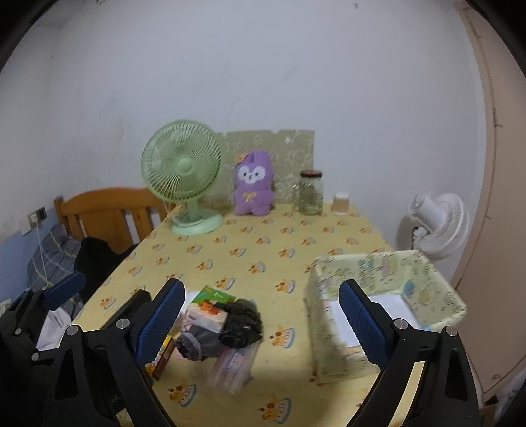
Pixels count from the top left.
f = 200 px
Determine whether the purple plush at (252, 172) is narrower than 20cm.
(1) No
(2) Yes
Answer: 2
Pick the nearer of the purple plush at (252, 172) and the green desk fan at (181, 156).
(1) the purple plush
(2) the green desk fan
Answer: 2
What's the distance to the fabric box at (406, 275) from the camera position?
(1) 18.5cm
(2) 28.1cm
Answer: 2
